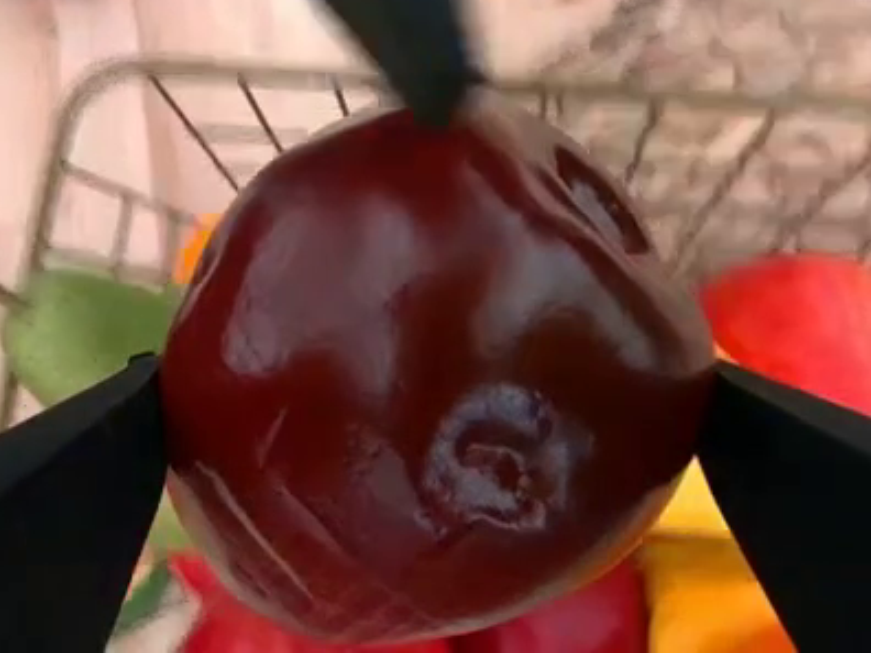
To grasp the dark red apple, the gripper must open about 3 in.
The z-distance from the camera to the green pear is 7 in.
Judging by eye, the dark red apple is 3 in from the camera.
